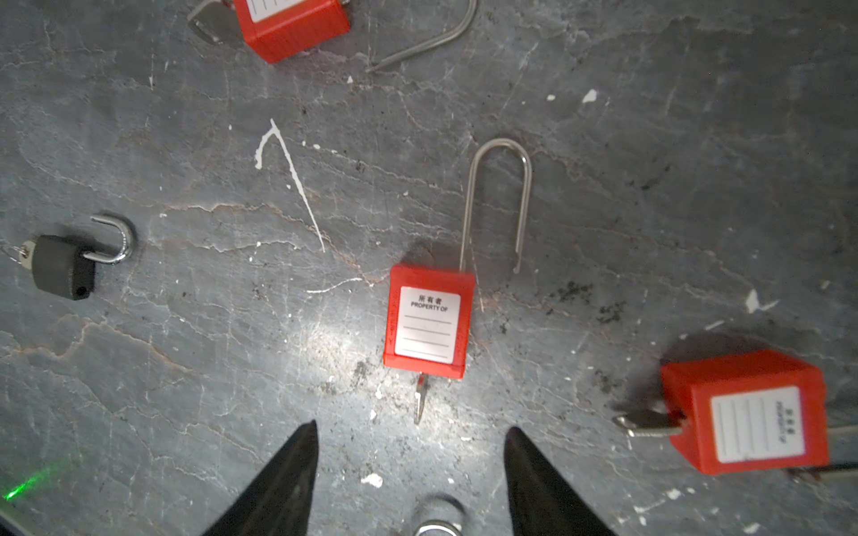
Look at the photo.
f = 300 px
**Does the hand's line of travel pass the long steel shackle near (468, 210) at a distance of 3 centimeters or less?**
nope

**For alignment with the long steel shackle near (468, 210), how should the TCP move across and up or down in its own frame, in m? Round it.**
0.03 meters to the right / 0.04 meters up

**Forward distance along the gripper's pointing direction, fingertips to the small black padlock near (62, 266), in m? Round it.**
0.10 meters

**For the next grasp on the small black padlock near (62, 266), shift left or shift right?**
left

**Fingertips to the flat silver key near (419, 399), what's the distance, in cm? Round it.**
7 centimeters

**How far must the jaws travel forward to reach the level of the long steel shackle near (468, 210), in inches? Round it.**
3 inches

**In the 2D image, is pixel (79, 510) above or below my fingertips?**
below

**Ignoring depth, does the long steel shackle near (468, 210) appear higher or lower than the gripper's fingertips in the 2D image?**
higher

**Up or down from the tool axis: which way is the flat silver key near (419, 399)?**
down

